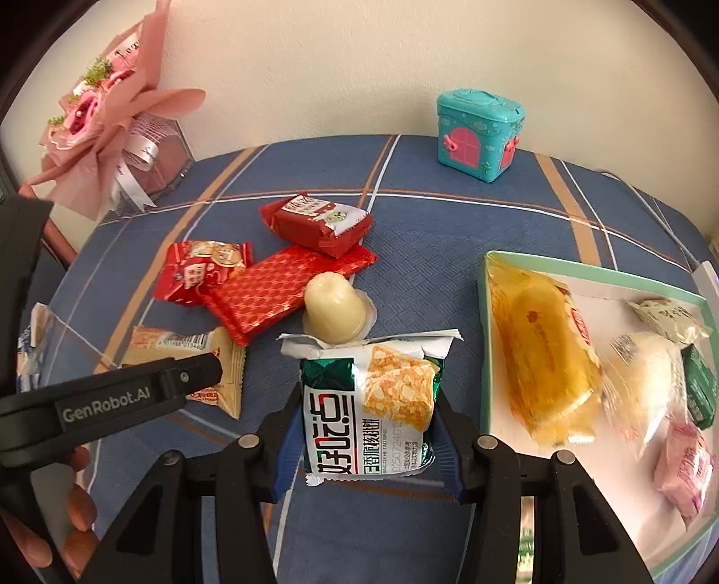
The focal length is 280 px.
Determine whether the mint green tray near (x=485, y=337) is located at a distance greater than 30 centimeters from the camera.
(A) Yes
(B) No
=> B
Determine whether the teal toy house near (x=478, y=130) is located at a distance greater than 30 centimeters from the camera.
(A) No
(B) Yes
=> A
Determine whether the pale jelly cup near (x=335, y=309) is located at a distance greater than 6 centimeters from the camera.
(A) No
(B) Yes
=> B
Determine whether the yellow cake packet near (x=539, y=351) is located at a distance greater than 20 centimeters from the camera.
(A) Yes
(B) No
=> B
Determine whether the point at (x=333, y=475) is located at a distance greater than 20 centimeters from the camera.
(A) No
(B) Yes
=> A
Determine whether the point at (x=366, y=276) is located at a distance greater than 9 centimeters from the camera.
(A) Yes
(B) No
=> A
